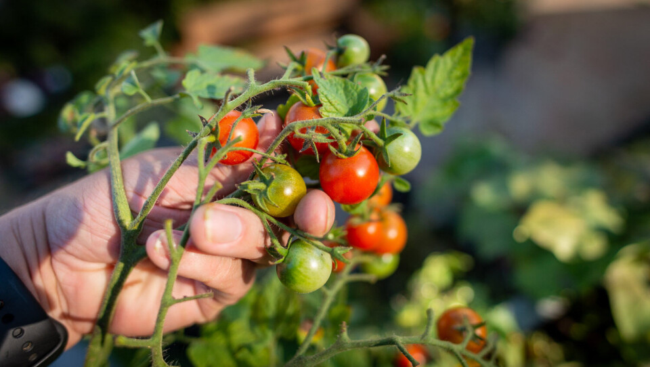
From the image, the width of the cluster of tomatoes located at (332, 170) is estimated at 81 mm.
From the image, the width of the cherry tomato located at (349, 177) is estimated at 24 mm.
From the image, the width of the green leaf located at (437, 89) is estimated at 27 mm.
From the image, the width of the green unripe tomato located at (305, 267) is estimated at 23 mm.
The distance between the lens and the cherry tomato located at (349, 177) is 177 mm.
Comparing how far the green leaf located at (437, 89) and the green unripe tomato located at (305, 267) are from the camera, the nearer is the green unripe tomato.
